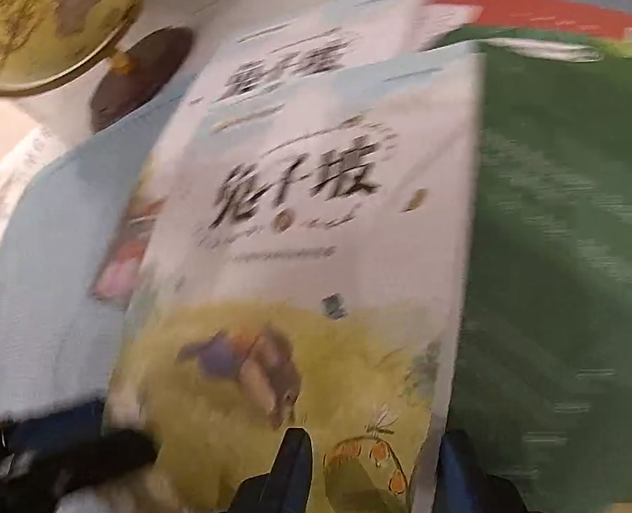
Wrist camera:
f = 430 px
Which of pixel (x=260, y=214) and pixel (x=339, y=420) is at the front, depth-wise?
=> Pixel (x=339, y=420)
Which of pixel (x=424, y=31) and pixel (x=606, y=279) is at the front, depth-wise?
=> Pixel (x=606, y=279)
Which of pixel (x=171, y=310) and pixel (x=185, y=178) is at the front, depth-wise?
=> Pixel (x=171, y=310)
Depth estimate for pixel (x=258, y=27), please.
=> About 0.307 metres
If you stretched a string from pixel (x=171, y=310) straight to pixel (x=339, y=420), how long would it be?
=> About 0.102 metres
